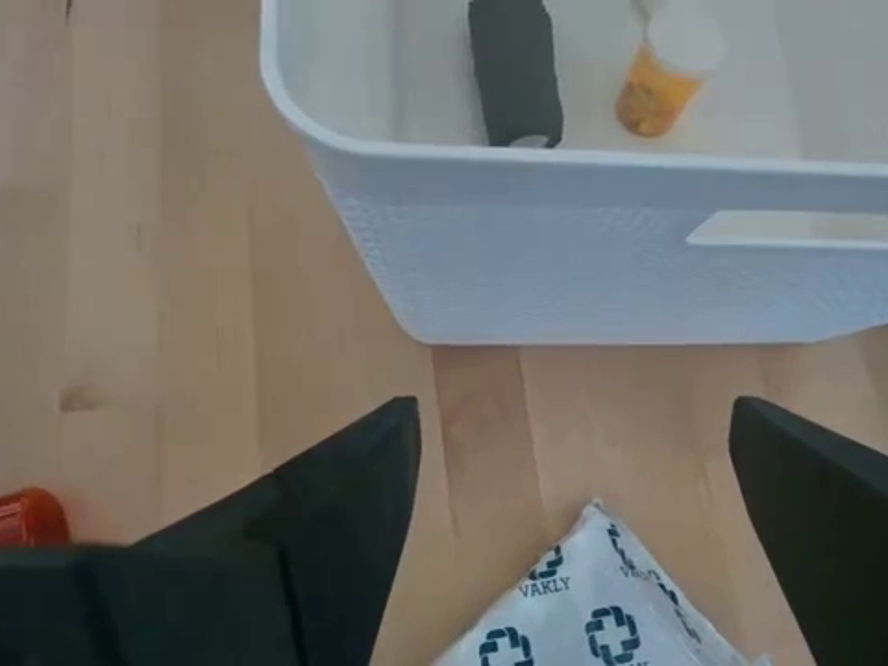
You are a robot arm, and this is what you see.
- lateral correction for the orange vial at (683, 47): right
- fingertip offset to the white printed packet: right by 29 millimetres, down by 156 millimetres and forward by 113 millimetres
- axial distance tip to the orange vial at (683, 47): 272 millimetres
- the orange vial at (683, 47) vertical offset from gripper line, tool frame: up by 89 millimetres
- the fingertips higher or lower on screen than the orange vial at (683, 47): lower
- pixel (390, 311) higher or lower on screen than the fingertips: higher
